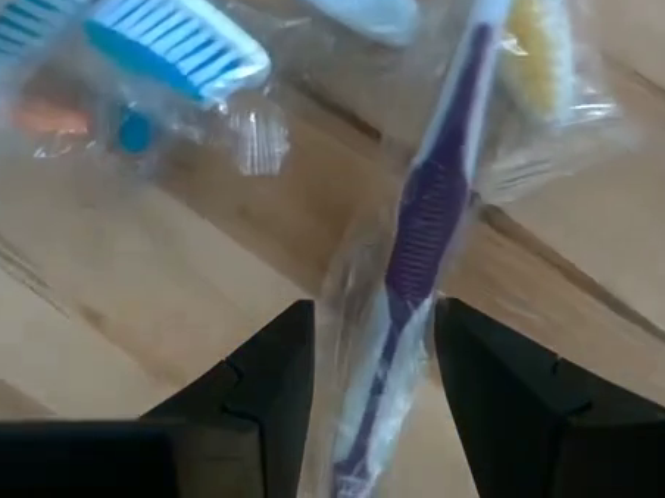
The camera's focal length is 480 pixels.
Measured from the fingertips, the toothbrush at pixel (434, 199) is 3.2 cm away.
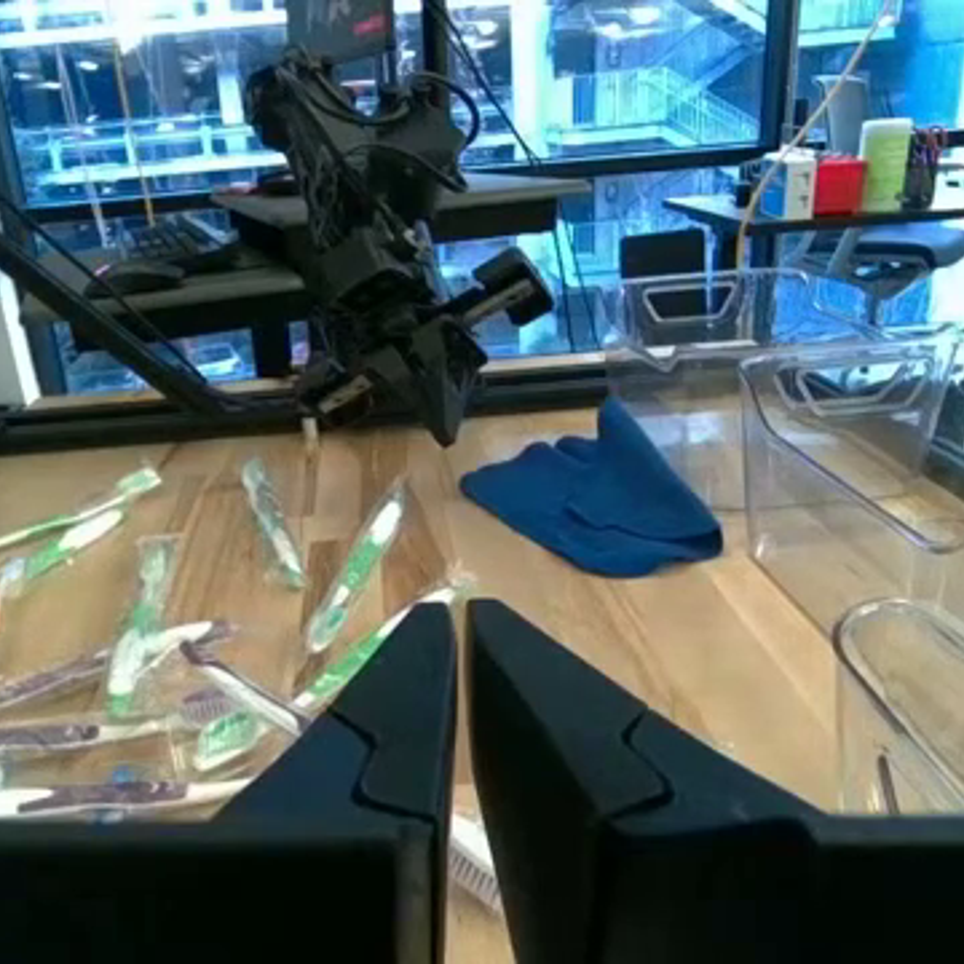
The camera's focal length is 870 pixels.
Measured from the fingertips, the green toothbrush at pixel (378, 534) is 43.2 cm away.
